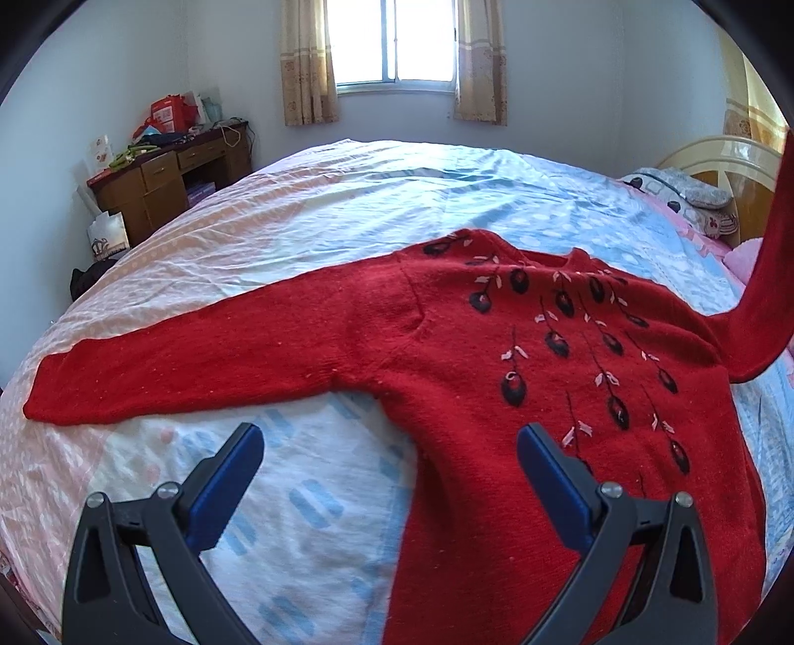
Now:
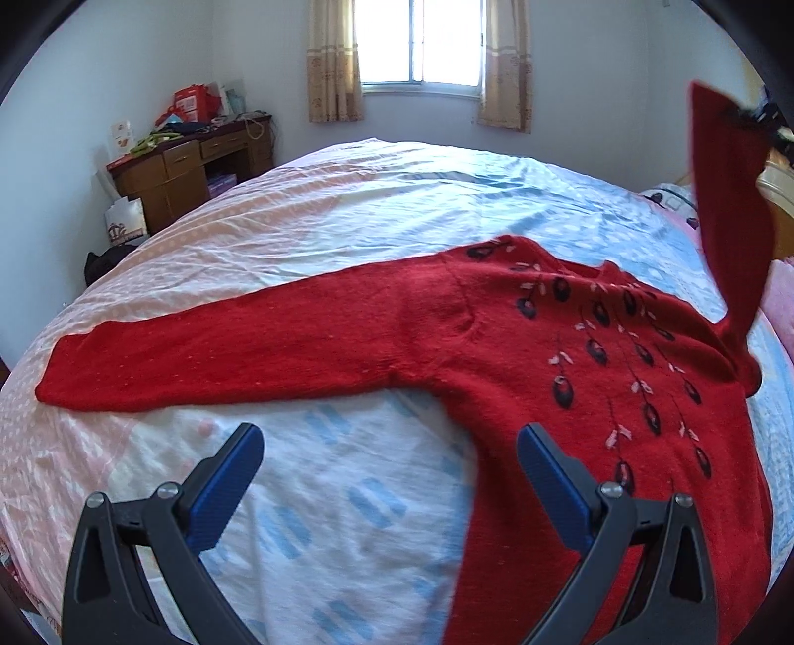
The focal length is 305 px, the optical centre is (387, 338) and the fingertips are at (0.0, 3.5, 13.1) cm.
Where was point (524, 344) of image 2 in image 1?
[473, 341]
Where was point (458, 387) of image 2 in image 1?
[394, 388]
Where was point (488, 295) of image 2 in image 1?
[439, 292]
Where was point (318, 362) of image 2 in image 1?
[266, 369]
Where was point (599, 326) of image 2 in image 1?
[562, 317]
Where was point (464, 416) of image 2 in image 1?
[400, 418]
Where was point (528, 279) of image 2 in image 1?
[484, 273]
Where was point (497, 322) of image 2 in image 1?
[446, 319]
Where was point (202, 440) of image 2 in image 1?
[164, 446]
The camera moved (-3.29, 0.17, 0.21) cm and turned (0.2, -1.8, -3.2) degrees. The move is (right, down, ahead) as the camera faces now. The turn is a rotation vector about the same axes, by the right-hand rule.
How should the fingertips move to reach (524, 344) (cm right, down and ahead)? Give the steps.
In image 1: (473, 341)
Lens distortion: too large to triangulate
Depth by eye ~ 20.9 cm
Right of the camera ~ 10.2 cm
Down from the camera ~ 0.5 cm
From the fingertips = (right, down, depth) - fingertips = (10.2, 0.5, 20.9) - (0.0, 3.5, 13.1) = (10.2, -3.0, 7.8) cm
Between the fingers? no
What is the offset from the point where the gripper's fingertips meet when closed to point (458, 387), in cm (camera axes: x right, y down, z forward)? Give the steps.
In image 1: (394, 388)
Lens distortion: small
Corrected for the turn = (394, 388) rotated by (-0.2, 1.8, 3.2) degrees = (401, 390)
Shift in x = 401 - 458 = -57 px
Pixels from centre = 401 - 387 = 14 px
Depth = (focal length * move right - pixels from centre * move ahead) / shift = (305 * (-3.29) - 14 * 0.21) / (-57) = (-1003.45 - 2.94) / (-57) = -1006.39 / (-57) = 17.7 cm
Right of the camera ~ 4.2 cm
Down from the camera ~ 2.9 cm
From the fingertips = (right, down, depth) - fingertips = (4.2, 2.9, 17.7) - (0.0, 3.5, 13.1) = (4.2, -0.6, 4.6) cm
Between the fingers? no
